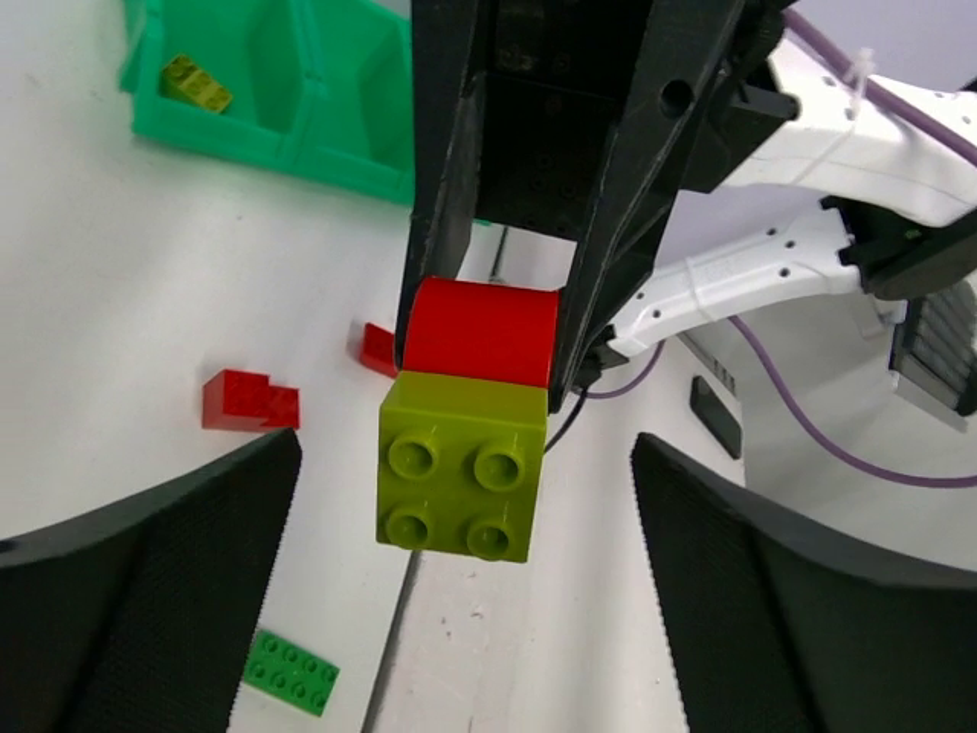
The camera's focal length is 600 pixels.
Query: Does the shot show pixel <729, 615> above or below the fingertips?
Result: In the shot, pixel <729, 615> is below the fingertips.
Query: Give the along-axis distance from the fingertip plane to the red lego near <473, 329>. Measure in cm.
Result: 0.7 centimeters more.
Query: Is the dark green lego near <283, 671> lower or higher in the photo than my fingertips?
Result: The dark green lego near <283, 671> is lower in the photo.
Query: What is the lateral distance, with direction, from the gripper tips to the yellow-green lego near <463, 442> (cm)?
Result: Roughly 0.2 centimeters to the right.
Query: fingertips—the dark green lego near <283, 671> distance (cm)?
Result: I estimate 32.0 centimeters.
